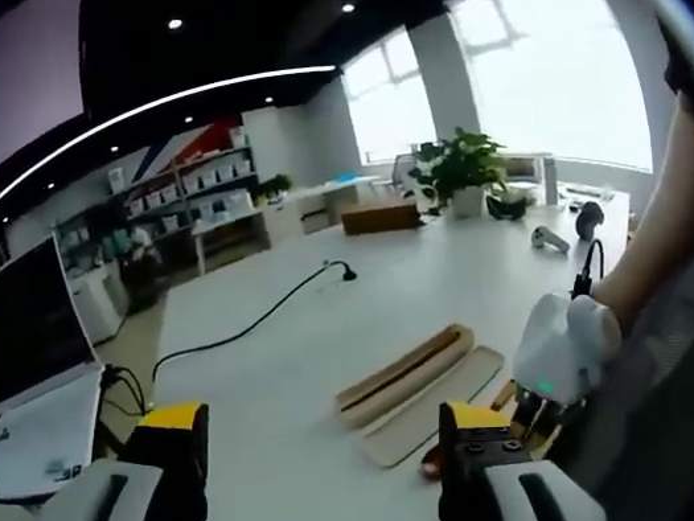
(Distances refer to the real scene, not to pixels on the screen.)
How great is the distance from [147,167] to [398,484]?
6457mm

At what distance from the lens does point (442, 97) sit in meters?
2.73

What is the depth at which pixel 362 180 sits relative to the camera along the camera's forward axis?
337.6cm

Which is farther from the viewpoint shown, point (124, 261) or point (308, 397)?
point (124, 261)

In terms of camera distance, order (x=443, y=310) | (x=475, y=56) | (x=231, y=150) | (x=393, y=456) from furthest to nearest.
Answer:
(x=231, y=150) → (x=475, y=56) → (x=443, y=310) → (x=393, y=456)

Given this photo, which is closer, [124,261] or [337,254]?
[337,254]

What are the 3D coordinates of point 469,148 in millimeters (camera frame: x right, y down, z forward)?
(493, -452, 984)

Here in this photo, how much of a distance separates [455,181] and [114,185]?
6.40 meters

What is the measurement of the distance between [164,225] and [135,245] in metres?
1.38

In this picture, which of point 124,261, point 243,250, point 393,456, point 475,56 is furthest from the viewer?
point 243,250

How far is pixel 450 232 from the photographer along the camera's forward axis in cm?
94.3

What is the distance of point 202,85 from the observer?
330.3 centimetres

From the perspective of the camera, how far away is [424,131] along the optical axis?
3.35m

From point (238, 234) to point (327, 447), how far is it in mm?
5081

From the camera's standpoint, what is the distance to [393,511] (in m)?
0.19

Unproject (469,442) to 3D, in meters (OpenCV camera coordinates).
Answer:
(0.043, 0.061, 0.074)

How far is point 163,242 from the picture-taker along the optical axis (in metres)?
4.69

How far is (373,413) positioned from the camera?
0.32m

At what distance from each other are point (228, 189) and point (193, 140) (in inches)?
56.21

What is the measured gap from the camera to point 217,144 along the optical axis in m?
5.14

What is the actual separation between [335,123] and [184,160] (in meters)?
3.19

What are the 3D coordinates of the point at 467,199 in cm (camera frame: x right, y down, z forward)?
(48.5, -25.2, 104.0)
